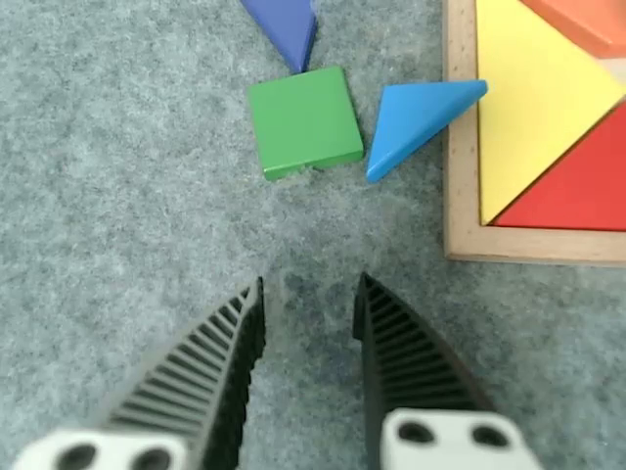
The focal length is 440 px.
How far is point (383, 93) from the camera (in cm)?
15.4
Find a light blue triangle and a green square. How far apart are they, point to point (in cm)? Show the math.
Light blue triangle: at (417, 117), depth ≈ 14.7 cm
Green square: at (304, 120), depth ≈ 15.4 cm
Offset across the image ≈ 3.7 cm
Depth offset = 15.4 − 14.7 = 0.7 cm
Total distance = √(offset across the image² + depth offset²) = √(3.7² + 0.7²) = 3.8 cm
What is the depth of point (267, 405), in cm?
14.5
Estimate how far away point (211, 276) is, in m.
0.156
